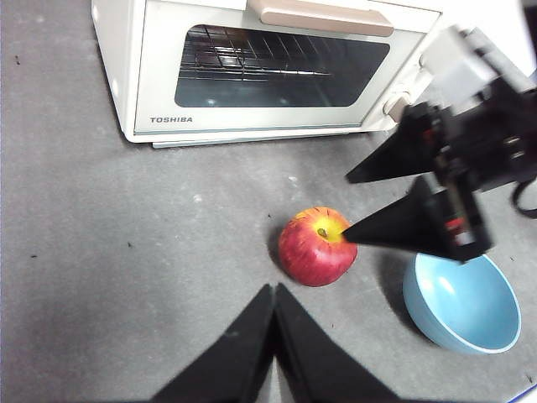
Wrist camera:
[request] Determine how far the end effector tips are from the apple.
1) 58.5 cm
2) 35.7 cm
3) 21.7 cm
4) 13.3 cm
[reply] 3
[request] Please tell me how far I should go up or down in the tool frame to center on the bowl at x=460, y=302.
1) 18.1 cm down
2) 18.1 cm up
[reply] 1
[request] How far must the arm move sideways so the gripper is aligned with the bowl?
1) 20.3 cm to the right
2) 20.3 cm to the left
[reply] 1
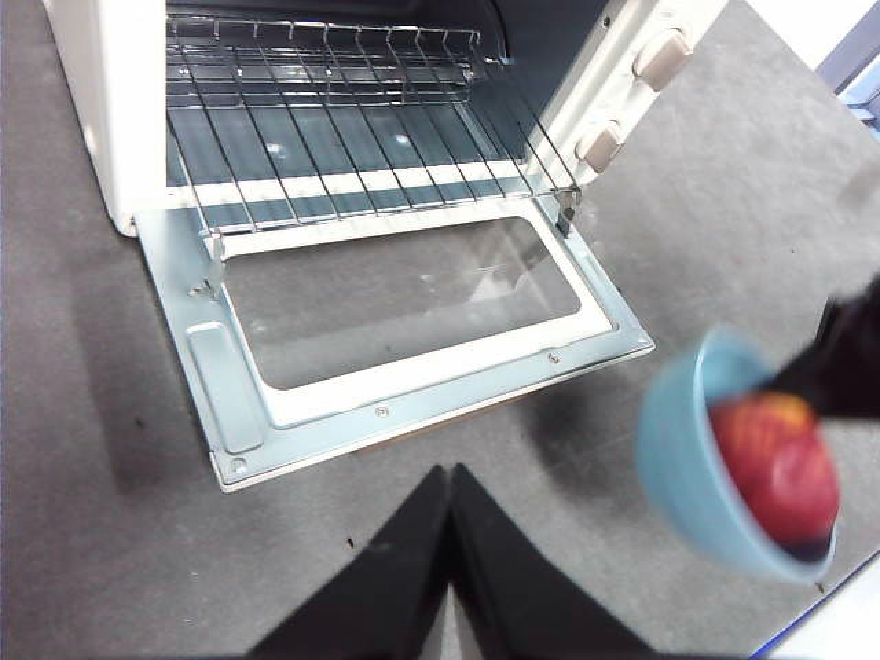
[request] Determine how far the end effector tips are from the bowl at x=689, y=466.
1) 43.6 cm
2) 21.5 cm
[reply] 2
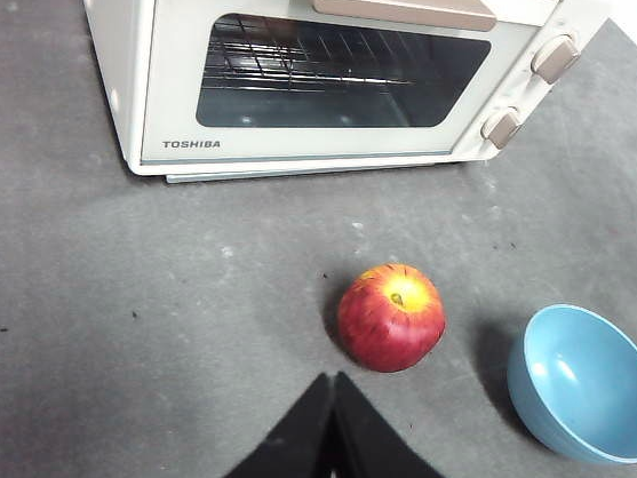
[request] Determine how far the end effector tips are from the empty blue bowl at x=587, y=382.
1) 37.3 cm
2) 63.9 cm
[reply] 1
